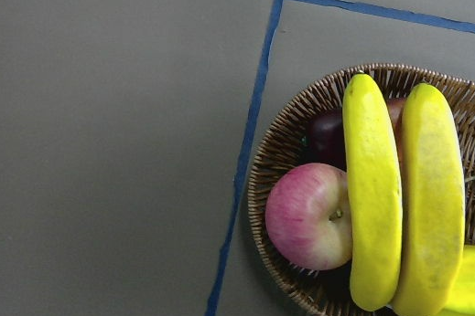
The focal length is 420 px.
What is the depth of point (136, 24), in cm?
42.0
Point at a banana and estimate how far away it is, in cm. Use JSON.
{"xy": [373, 184], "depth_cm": 29.7}
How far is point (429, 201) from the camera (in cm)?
29.3
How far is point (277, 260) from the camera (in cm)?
35.9
